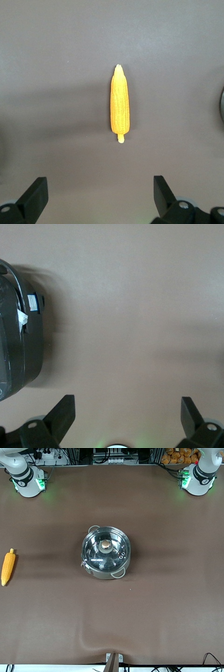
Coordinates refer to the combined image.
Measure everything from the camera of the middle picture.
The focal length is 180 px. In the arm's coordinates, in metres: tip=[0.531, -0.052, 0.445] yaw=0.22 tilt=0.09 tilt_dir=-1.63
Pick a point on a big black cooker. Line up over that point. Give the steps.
Big black cooker: at (7, 350)
Where the gripper would land: (139, 333)
Error right in the picture ≈ -0.318 m
Error up in the picture ≈ -0.011 m
Picture right, in the arm's axes = (cos(yaw), sin(yaw)) = (cos(0.22), sin(0.22)) = (0.976, 0.218)
Picture up, in the arm's axes = (-sin(yaw), cos(yaw)) = (-0.218, 0.976)
Move = error right * picture right + error up * picture up = -0.318 * (0.976, 0.218) + (-0.011) * (-0.218, 0.976) = (-0.308, -0.080) m
Goal = tip + move = (0.531, -0.052) + (-0.308, -0.080) = (0.223, -0.132) m
Length of the move = sqrt((-0.308)^2 + (-0.080)^2) = 0.318 m
Lined up already (within 0.02 m)? 0.318 >= 0.02, so no
